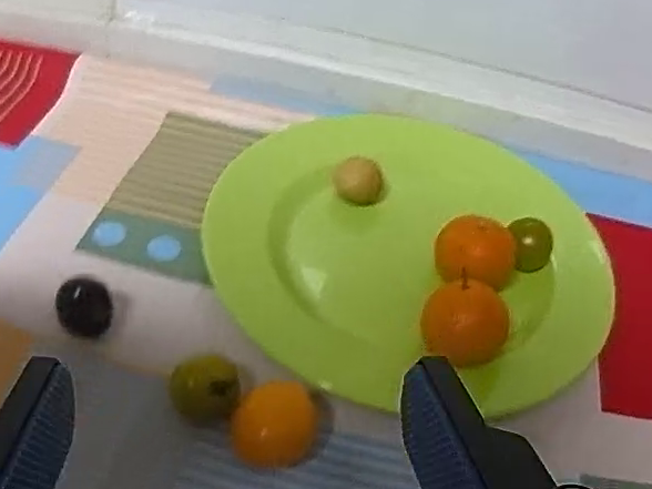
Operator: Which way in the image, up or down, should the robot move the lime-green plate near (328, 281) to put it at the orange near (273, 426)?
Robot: down
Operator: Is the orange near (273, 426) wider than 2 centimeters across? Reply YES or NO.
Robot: YES
